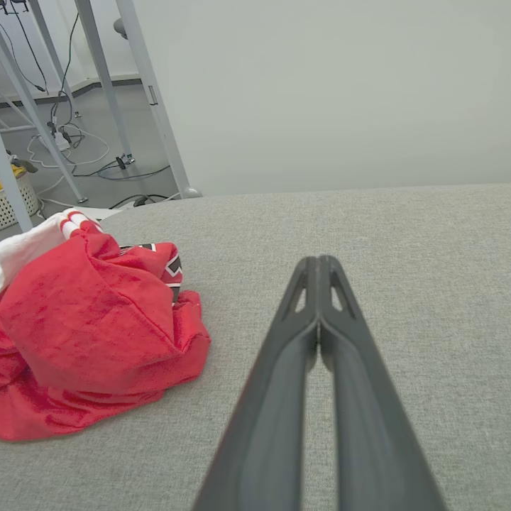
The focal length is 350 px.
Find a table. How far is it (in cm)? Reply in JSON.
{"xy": [490, 319], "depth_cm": 26.2}
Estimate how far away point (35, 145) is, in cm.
182.2
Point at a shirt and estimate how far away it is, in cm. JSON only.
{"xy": [64, 334], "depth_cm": 18.6}
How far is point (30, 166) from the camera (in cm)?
126.2
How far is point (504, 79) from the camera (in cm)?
55.1
